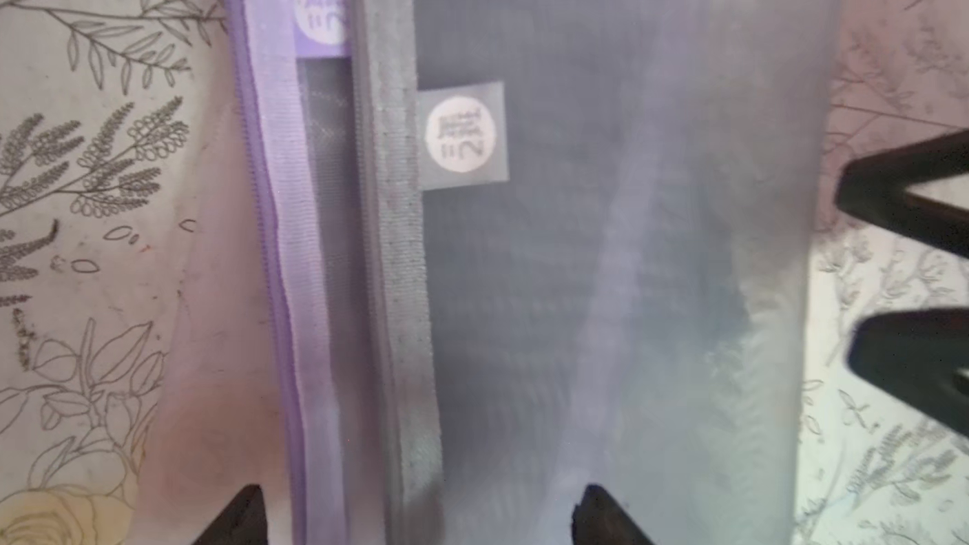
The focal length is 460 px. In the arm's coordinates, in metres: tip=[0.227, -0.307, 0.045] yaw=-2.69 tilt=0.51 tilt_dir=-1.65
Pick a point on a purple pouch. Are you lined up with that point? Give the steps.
Purple pouch: at (262, 134)
Where the gripper would land: (411, 466)
Gap right in the image ~ -0.032 m
Gap up in the image ~ 0.072 m
Image right, in the arm's axes = (cos(yaw), sin(yaw)) = (cos(-2.69), sin(-2.69)) = (-0.900, -0.436)
Image up, in the arm's axes = (-sin(yaw), cos(yaw)) = (0.436, -0.900)
Move = gap right * image right + gap up * image up = -0.032 * (-0.900, -0.436) + 0.072 * (0.436, -0.900) = (0.060, -0.051) m
Target = tip + move = (0.227, -0.307) + (0.060, -0.051) = (0.287, -0.358) m
Distance to move = sqrt(0.060**2 + (-0.051)**2) = 0.079 m
Lined up (within 0.02 m)? 0.079 >= 0.02, so no
